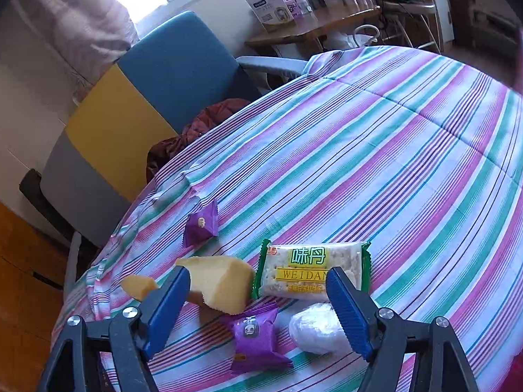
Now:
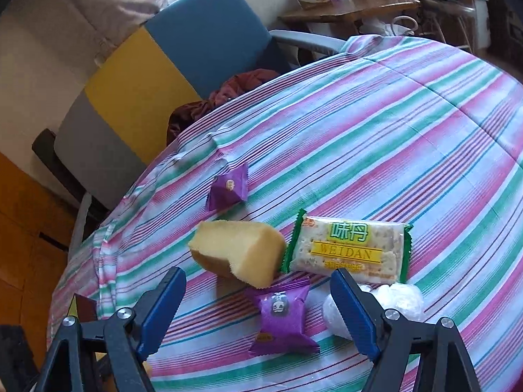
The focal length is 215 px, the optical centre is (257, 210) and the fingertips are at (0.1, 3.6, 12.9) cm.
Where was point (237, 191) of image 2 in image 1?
[208, 228]
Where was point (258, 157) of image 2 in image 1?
[226, 192]
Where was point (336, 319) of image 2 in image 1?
[302, 337]
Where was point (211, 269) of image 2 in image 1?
[192, 301]
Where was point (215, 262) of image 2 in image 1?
[192, 295]
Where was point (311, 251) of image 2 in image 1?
[275, 277]
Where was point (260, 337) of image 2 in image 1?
[236, 358]
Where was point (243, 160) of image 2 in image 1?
[213, 196]
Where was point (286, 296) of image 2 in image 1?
[256, 320]
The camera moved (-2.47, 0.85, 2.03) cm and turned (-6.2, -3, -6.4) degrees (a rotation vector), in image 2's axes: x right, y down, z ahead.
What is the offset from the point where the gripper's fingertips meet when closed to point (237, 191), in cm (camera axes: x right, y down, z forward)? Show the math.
Same point in image 1: (208, 228)
Lens distortion: small
Without the rotation = (208, 228) rotated by (6.2, 3, 6.4) degrees = (219, 200)
Disparity in x = 219 - 237 = -18 px
Pixels from centre = 219 - 257 = -38 px
Depth = (focal length × move right - pixels from centre × move ahead) / disparity = (215 × (-2.47) - (-38) × 2.03) / (-18) = (-531.05 - (-77.14)) / (-18) = -453.91 / (-18) = 25.2 cm
Right of the camera = (x - centre x) × depth / focal length = (237 - 257) × 25.2 / 215 = -2.3 cm
Down from the camera = (y - centre y) × depth / focal length = (191 - 210) × 25.2 / 215 = -2.2 cm
From the fingertips = (right, down, depth) - fingertips = (-2.3, -2.2, 25.2) - (0.1, 3.6, 12.9) = (-2.4, -5.8, 12.3) cm
Would closing now pinch that exact spot? no
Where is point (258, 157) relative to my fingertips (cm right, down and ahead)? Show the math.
Same point in image 1: (226, 192)
Lens distortion: small
Without the rotation = (226, 192) rotated by (6.2, 3, 6.4) degrees = (241, 166)
Disparity in x = 241 - 258 = -17 px
Pixels from centre = 241 - 257 = -16 px
Depth = (focal length × move right - pixels from centre × move ahead) / disparity = (215 × (-2.47) - (-16) × 2.03) / (-17) = (-531.05 - (-32.48)) / (-17) = -498.57 / (-17) = 29.3 cm
Right of the camera ≈ 0.1 cm
Down from the camera ≈ -7.4 cm
From the fingertips = (right, down, depth) - fingertips = (0.1, -7.4, 29.3) - (0.1, 3.6, 12.9) = (0.0, -11.0, 16.4) cm
Would closing now pinch that exact spot? no
